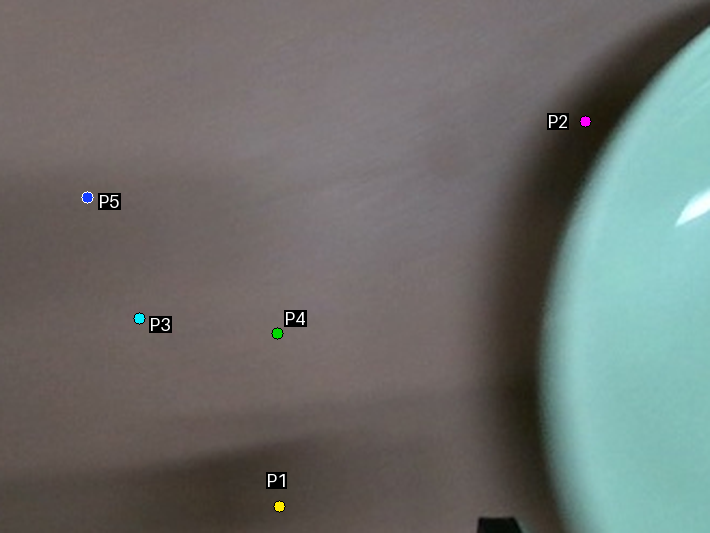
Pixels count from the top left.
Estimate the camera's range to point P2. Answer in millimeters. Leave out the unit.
222
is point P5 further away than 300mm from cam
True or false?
False.
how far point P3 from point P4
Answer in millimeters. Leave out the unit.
34
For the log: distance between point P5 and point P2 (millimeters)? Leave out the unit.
129
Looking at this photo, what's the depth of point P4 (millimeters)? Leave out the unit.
210
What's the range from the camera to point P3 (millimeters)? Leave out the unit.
202
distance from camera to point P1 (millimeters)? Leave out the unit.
214
